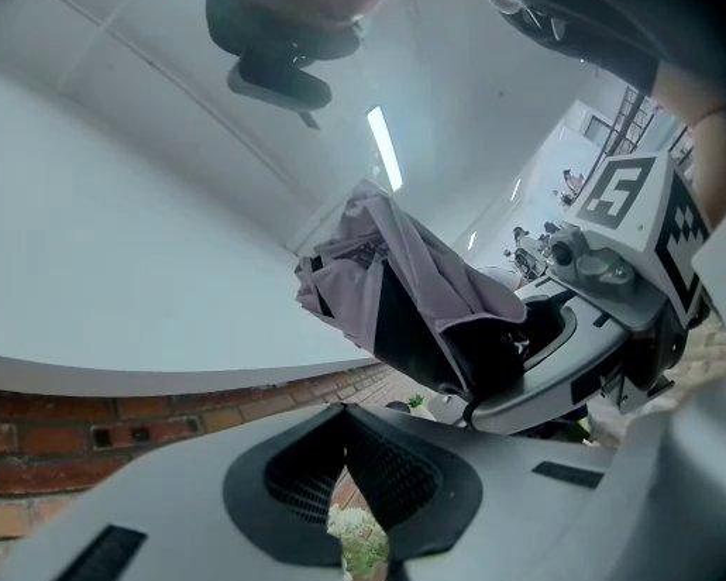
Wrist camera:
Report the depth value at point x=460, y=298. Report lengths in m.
Close to 0.09 metres.
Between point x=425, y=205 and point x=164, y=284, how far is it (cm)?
I get 344 centimetres.
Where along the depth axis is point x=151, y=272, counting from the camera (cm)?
About 37 centimetres from the camera.
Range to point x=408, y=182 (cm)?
That's 270 centimetres.
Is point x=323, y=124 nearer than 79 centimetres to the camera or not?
no
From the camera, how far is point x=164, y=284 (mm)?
389 millimetres or so.
